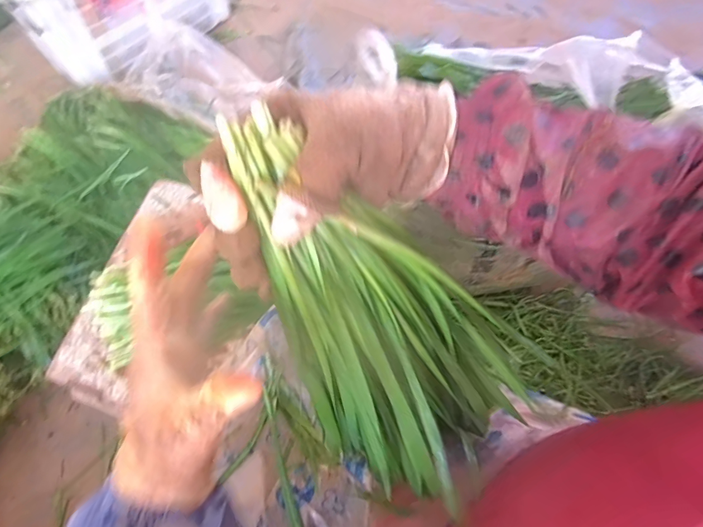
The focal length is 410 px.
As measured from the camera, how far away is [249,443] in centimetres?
48.8

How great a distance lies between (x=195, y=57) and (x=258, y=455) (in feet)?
3.838

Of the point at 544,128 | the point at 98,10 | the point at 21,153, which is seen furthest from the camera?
the point at 98,10

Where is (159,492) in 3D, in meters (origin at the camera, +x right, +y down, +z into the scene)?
(-0.106, 0.127, 0.211)

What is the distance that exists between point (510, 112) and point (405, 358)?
0.515ft

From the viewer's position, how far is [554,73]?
2.749 feet

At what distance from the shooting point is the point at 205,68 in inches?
48.01

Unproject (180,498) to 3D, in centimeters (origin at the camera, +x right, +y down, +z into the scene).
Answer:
(-9.6, 13.2, 21.4)

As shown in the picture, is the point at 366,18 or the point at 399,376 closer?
the point at 399,376

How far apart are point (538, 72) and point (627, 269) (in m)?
0.706

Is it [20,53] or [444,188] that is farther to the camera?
[20,53]

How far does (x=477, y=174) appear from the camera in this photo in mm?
254

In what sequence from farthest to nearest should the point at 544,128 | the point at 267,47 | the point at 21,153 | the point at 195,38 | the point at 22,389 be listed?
1. the point at 267,47
2. the point at 195,38
3. the point at 21,153
4. the point at 22,389
5. the point at 544,128

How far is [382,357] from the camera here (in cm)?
26.0

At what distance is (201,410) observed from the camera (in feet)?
0.676

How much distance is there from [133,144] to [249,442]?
2.707 ft

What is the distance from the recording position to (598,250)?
0.906ft

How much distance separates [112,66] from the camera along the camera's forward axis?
1.168 metres

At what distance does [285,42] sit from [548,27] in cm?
82.0

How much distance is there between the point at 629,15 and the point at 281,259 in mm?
1712

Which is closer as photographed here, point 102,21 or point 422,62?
point 422,62

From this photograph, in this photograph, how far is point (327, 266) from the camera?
0.237 metres

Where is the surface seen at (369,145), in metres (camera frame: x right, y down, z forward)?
(0.008, -0.058, 0.208)
